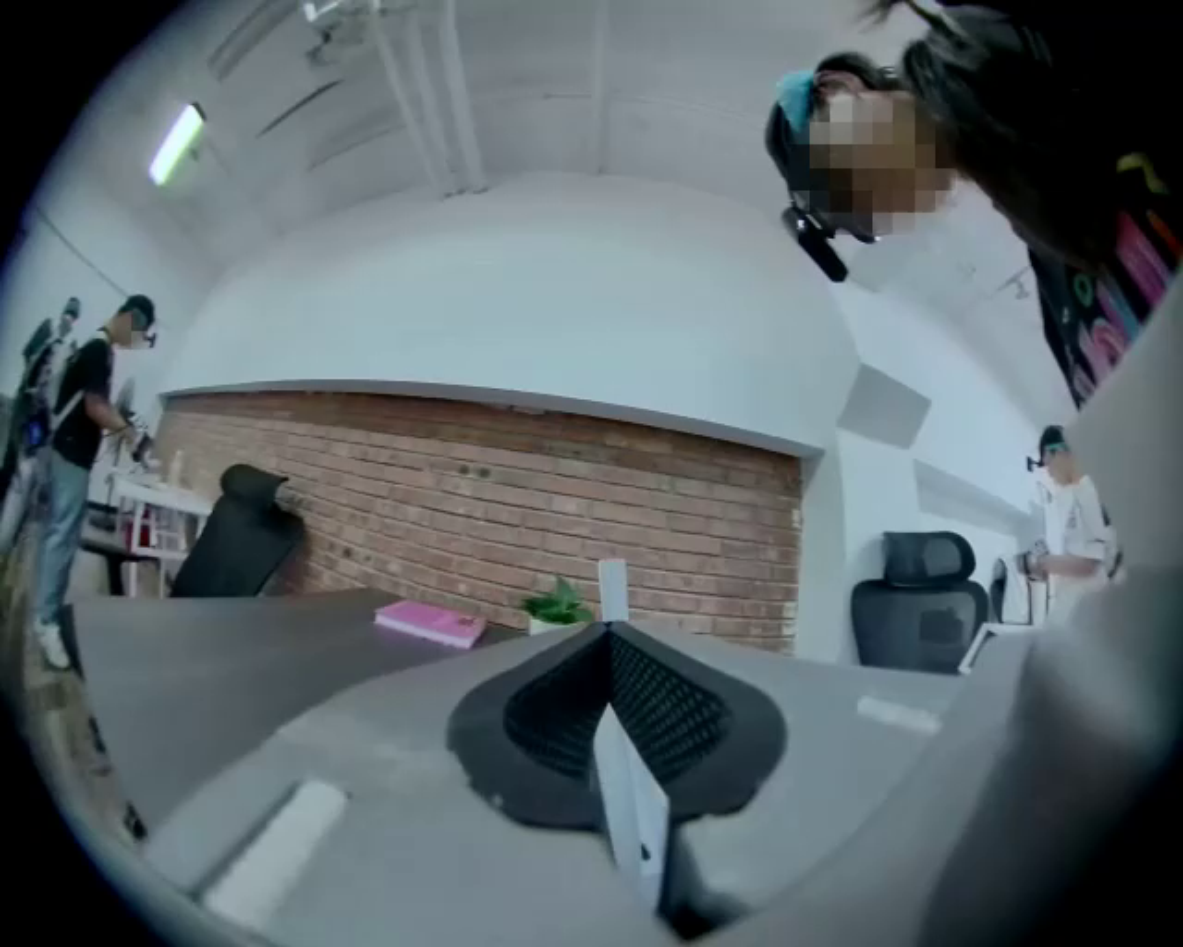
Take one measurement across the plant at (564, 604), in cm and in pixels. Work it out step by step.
Physical size ≈ 10.2 cm
Endpoints: (540, 621), (579, 595)
Apparent size = sqrt((579 - 540)^2 + (621 - 595)^2) = 47 px
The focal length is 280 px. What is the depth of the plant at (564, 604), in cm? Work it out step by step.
Distance = focal length * physical size / apparent size = 280 * 10.2 / 47 = 60.8 cm
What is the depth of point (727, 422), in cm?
76.5
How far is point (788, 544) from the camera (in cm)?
81.3
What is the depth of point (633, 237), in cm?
98.1
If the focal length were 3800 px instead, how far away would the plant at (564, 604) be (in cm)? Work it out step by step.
Distance = focal length * physical size / apparent size = 3800 * 10.2 / 47 = 824.7 cm
